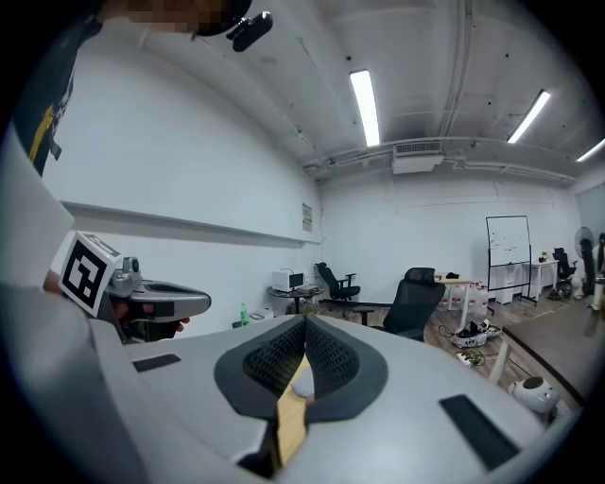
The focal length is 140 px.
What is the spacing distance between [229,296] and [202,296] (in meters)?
1.66

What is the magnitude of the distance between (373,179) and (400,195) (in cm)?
75.9

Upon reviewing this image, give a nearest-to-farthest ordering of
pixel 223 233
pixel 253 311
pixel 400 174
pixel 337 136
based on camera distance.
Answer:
pixel 223 233
pixel 253 311
pixel 337 136
pixel 400 174

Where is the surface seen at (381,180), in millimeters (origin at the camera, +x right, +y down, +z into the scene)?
(1853, -1530, 3125)

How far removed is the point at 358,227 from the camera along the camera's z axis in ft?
11.05

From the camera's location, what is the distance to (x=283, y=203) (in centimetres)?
239.2

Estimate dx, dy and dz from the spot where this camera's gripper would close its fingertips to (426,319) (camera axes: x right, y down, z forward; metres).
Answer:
(1.054, 0.616, 0.827)

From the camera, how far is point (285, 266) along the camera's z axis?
2.55 metres

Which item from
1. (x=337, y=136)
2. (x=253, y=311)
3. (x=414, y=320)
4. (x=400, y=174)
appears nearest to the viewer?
(x=414, y=320)

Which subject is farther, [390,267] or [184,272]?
[390,267]

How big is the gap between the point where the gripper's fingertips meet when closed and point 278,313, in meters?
2.46

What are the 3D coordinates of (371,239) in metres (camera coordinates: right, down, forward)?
(1.553, -0.070, 3.197)

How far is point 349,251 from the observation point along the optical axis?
3.44 m

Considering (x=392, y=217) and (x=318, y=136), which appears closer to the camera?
(x=318, y=136)

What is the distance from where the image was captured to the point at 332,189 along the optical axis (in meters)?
3.75

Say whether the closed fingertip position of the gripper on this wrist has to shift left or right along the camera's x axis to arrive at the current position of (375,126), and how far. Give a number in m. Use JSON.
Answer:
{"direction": "right", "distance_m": 1.001}

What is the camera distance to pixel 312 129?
7.426 feet

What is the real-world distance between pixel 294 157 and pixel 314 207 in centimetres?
126.0

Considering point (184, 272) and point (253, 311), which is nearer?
point (184, 272)

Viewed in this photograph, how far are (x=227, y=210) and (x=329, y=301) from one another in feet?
10.46

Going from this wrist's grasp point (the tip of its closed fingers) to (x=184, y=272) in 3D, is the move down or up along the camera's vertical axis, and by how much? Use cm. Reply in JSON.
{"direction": "down", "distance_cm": 23.3}

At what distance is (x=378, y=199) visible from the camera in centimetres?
315.9

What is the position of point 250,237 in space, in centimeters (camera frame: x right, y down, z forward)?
(-75.5, -6.7, 192.3)

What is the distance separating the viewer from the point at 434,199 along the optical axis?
2520mm

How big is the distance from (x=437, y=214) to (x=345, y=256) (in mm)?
2367

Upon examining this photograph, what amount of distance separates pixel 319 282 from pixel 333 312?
867 millimetres

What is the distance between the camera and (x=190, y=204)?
3.603ft
